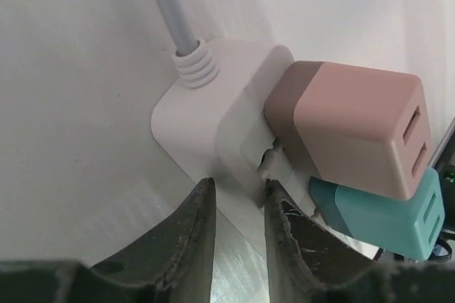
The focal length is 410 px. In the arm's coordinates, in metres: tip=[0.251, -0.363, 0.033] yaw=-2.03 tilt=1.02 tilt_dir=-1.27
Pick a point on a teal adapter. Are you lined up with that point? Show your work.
Teal adapter: pixel (398, 224)
Where the gripper would land, going straight down: (196, 173)
Error right in the image ≈ 0.033 m
Error up in the image ≈ -0.013 m
Image right, in the arm's axes = (cos(yaw), sin(yaw)) = (cos(-2.03), sin(-2.03)) = (-0.443, -0.896)
Image up, in the arm's axes = (-sin(yaw), cos(yaw)) = (0.896, -0.443)
Move = error right * image right + error up * image up = 0.033 * (-0.443, -0.896) + (-0.013) * (0.896, -0.443) = (-0.026, -0.024) m
New position = tip + move = (0.251, -0.363) + (-0.026, -0.024) = (0.225, -0.387) m
Length of the move = sqrt((-0.026)^2 + (-0.024)^2) = 0.035 m
Lined up (within 0.02 m)? 0.035 >= 0.02, so no
